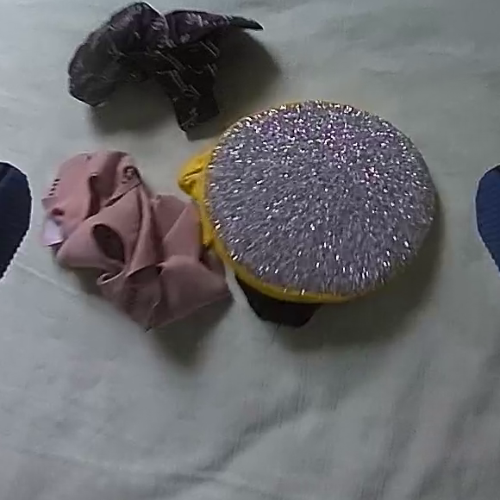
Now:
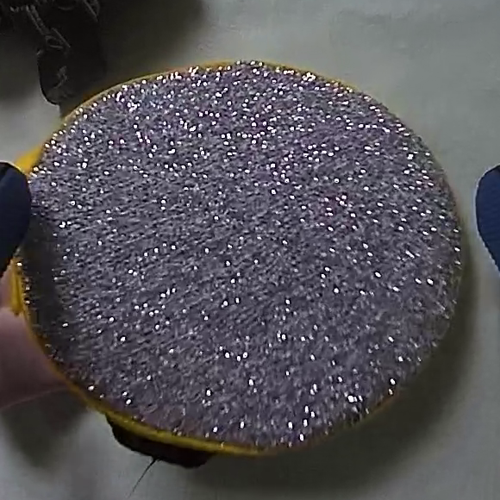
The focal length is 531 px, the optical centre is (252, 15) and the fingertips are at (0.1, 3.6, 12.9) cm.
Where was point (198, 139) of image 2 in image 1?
[296, 144]
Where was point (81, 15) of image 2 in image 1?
[207, 76]
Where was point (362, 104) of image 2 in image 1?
[378, 122]
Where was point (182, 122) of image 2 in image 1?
[286, 136]
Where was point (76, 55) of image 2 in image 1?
[202, 100]
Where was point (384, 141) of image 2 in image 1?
[390, 141]
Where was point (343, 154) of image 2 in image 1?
[372, 147]
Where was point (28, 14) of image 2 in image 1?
[171, 75]
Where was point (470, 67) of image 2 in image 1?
[437, 99]
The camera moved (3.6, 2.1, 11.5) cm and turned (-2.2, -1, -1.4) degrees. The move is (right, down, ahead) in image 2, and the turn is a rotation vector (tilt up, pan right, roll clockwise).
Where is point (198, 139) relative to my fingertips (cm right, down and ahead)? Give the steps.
In image 1: (296, 144)
Lens distortion: small
Corrected for the turn = (296, 144) rotated by (2.2, 1, 1.4) degrees = (302, 124)
Shift in x = 302 − 198 = 104 px
Pixels from centre = 302 − 252 = 50 px
Depth = (focal length × move right − pixels from centre × move ahead) ÷ shift = (531 × 3.6 − 50 × 11.5) ÷ 104 = (1911.6 − 575) ÷ 104 = 1336.6 ÷ 104 = 12.9 cm
Right of the camera = (x − centre x) × depth ÷ focal length = (198 − 252) × 12.9 ÷ 531 = -1.3 cm
Down from the camera = (y − centre y) × depth ÷ focal length = (139 − 15) × 12.9 ÷ 531 = 3.0 cm
From the fingertips = (right, down, depth) − fingertips = (-1.3, 3.0, 12.9) − (0.1, 3.6, 12.9) = (-1.4, -0.6, 0.0) cm
Would closing now pinch that exact spot? yes
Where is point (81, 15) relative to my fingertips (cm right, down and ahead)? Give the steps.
In image 1: (207, 76)
Lens distortion: small
Corrected for the turn = (207, 76) rotated by (2.2, 1, 1.4) degrees = (215, 54)
Shift in x = 215 − 81 = 134 px
Pixels from centre = 215 − 252 = -37 px
Depth = (focal length × move right − pixels from centre × move ahead) ÷ shift = (531 × 3.6 − (-37) × 11.5) ÷ 134 = (1911.6 − (-425.5)) ÷ 134 = 2337.1 ÷ 134 = 17.4 cm
Right of the camera ≈ -5.8 cm
Down from the camera ≈ 0.0 cm
From the fingertips = (right, down, depth) − fingertips = (-5.8, 0.0, 17.4) − (0.1, 3.6, 12.9) = (-5.9, -3.6, 4.5) cm
Would closing now pinch that exact spot? no
